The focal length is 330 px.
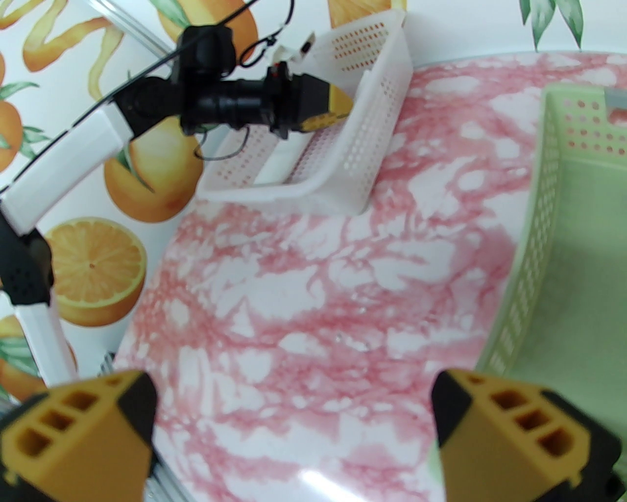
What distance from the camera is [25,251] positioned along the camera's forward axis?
0.26 metres

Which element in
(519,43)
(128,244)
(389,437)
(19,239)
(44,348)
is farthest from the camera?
(128,244)

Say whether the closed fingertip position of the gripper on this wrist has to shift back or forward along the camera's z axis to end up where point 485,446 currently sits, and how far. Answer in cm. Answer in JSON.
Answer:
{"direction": "back", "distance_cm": 3.4}

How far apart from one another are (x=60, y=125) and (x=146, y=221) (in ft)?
1.10

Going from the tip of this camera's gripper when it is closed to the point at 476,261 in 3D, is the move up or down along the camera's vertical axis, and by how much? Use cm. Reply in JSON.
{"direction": "up", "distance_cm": 2.8}

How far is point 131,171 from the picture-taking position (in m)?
0.71

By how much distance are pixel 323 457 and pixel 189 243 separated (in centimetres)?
49.4

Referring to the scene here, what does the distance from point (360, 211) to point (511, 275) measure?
228 millimetres

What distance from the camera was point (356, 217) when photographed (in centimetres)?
37.5

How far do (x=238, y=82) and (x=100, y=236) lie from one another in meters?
0.55

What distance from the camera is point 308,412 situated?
0.28 meters

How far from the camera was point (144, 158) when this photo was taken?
0.73m

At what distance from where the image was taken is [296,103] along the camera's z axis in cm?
34.3

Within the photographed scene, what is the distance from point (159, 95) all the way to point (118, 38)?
1.846ft

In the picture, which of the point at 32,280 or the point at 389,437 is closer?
the point at 389,437

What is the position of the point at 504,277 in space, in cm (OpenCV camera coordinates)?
(17.2, 3.3, 22.4)

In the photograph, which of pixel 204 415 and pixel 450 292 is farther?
pixel 204 415

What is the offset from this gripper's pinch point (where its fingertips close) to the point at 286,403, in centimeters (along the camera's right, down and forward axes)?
(-1.0, 12.0, 21.3)

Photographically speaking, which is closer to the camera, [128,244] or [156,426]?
[156,426]

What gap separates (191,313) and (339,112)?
377mm

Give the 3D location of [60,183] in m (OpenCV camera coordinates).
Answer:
(-0.252, -0.058, 0.278)

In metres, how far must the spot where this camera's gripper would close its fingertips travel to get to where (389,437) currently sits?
0.19

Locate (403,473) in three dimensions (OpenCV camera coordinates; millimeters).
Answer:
(86, 186, 192)

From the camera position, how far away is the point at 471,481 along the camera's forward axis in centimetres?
5.7

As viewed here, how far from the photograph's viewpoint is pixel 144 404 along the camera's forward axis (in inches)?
3.30

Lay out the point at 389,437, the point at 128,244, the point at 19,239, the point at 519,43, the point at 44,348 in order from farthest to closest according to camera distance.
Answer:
the point at 128,244 → the point at 519,43 → the point at 44,348 → the point at 19,239 → the point at 389,437

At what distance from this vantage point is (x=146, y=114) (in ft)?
0.99
